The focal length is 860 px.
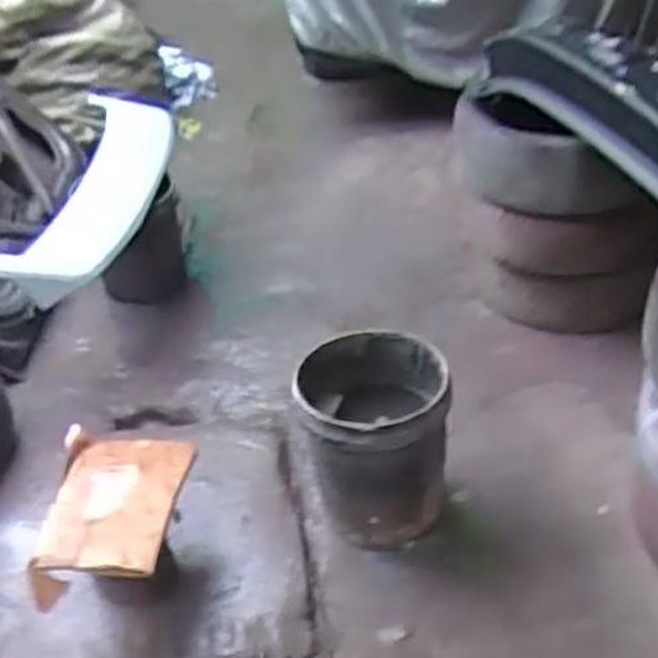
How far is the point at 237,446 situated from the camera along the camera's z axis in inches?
77.10

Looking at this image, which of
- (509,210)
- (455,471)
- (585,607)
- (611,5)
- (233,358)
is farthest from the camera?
(611,5)

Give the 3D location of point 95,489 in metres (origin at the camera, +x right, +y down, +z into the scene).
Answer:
(-0.430, 0.297, 1.585)

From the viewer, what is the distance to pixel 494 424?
6.398 feet

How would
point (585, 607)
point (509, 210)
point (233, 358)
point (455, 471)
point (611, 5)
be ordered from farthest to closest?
point (611, 5), point (233, 358), point (509, 210), point (455, 471), point (585, 607)

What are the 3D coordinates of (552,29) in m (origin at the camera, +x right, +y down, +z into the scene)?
(0.508, -0.670, 2.016)

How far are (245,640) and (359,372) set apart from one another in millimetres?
578

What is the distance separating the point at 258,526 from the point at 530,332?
91.2cm

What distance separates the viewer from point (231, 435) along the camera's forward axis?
6.579ft

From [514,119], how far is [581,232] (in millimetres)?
298

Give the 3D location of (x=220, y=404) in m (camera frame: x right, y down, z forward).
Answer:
(-0.273, 0.194, 2.191)

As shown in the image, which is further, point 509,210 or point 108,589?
point 509,210

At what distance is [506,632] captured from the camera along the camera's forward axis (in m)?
1.55

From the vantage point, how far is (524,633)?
1.55 m

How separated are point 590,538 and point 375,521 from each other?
0.45m

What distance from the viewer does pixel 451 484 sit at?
5.967 ft

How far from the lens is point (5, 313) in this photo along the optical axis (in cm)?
218.8

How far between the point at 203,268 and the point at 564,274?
1121mm

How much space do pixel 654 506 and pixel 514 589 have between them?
0.33m

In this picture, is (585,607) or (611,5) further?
(611,5)

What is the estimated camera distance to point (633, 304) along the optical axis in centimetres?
207.0

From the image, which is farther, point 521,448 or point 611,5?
point 611,5

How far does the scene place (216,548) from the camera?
5.623 ft
